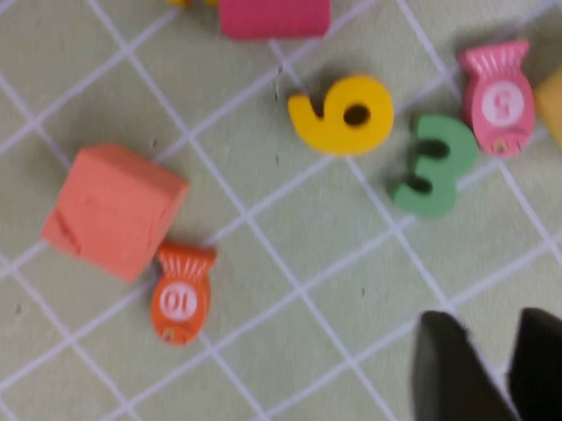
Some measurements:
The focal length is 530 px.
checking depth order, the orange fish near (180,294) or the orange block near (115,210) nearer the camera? The orange block.
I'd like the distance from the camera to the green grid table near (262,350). 9.2 in.
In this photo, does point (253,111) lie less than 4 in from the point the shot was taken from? No.
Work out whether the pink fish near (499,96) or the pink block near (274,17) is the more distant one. The pink fish.
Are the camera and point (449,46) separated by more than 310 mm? No.
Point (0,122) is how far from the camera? 8.6 in.
